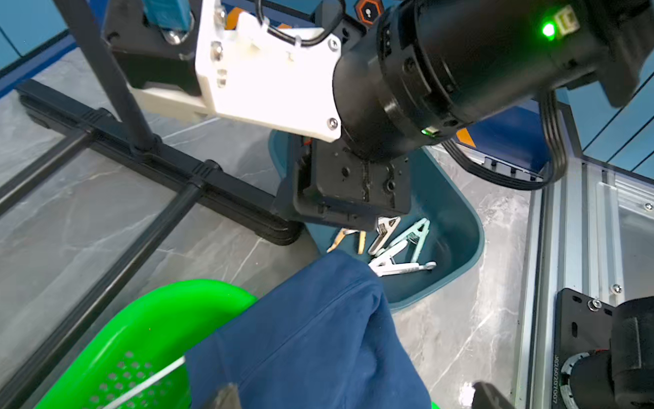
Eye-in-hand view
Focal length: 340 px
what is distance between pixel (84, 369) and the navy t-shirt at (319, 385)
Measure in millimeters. 151 mm
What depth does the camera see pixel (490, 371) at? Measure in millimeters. 319 mm
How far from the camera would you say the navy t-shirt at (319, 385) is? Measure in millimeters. 216 mm
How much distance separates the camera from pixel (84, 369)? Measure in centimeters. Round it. 23 cm
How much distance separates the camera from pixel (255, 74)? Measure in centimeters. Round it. 16 cm
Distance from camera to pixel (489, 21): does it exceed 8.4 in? No
